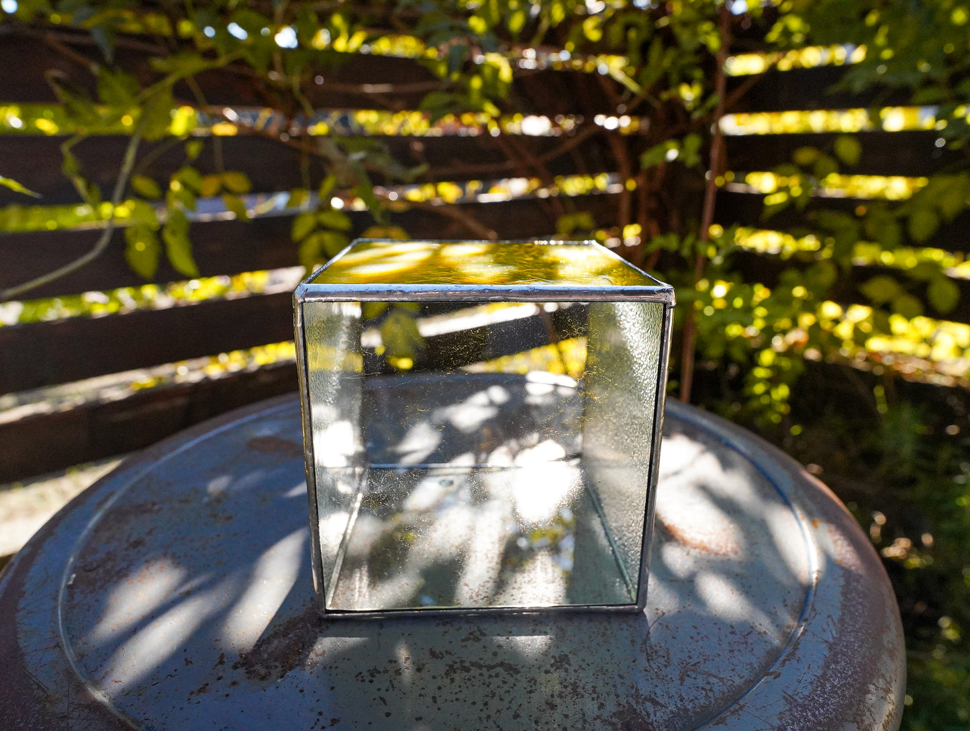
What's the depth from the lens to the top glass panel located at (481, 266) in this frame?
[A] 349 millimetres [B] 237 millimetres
[A]
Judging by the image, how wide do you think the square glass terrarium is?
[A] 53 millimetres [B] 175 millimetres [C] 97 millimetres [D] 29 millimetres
[B]
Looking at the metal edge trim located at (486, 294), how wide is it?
6 millimetres
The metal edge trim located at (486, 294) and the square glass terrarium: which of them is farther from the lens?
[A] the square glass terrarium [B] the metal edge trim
[A]
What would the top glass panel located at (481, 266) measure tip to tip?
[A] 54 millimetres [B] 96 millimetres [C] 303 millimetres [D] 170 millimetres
[D]
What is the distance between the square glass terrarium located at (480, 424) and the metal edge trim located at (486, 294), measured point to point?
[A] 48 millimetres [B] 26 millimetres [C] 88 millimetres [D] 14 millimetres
[C]
